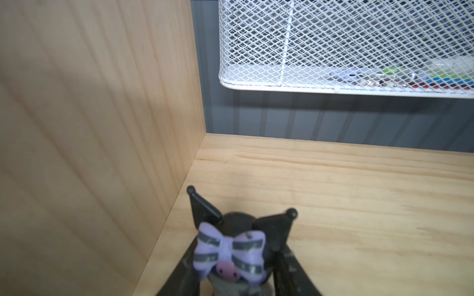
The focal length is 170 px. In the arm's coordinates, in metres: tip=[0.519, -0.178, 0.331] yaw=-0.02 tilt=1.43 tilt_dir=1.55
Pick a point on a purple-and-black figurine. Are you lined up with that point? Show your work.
Purple-and-black figurine: pixel (236, 259)
Going straight down, the gripper lands at: (235, 270)
Error right in the image ≈ 0.000 m
Error up in the image ≈ -0.019 m, ignoring height (the point only appears above the landing spot because of the viewpoint)
Image right, in the arm's axes = (cos(yaw), sin(yaw)) = (cos(-0.02), sin(-0.02)) = (1.000, -0.020)
Image up, in the arm's axes = (-sin(yaw), cos(yaw)) = (0.020, 1.000)
Move = error right × image right + error up × image up = 0.000 × (1.000, -0.020) + (-0.019) × (0.020, 1.000) = (0.000, -0.019) m
Target = tip + move = (0.519, -0.178) + (0.000, -0.019) = (0.519, -0.197) m
Distance to move = √(0.000² + (-0.019)²) = 0.019 m
Lined up (within 0.02 m)? 0.019 < 0.02, so yes
